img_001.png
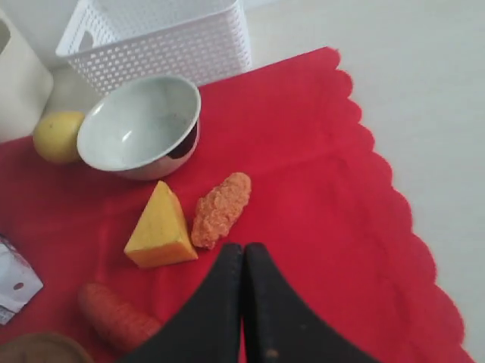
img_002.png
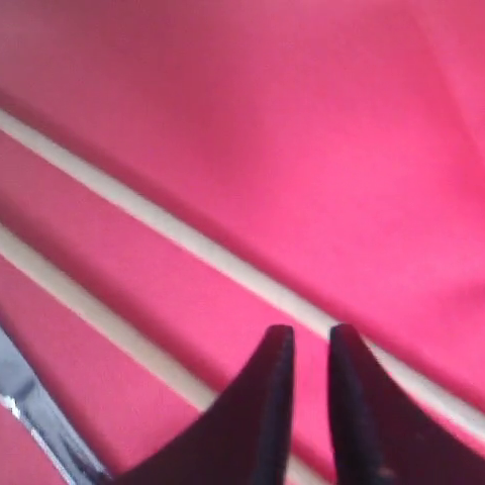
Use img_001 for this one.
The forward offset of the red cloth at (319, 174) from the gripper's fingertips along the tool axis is 203 mm.
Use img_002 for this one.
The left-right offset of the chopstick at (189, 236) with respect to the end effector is 40 mm to the left.
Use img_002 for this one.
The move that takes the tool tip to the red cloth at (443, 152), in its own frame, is 48 mm to the right, 34 mm up and 78 mm forward.
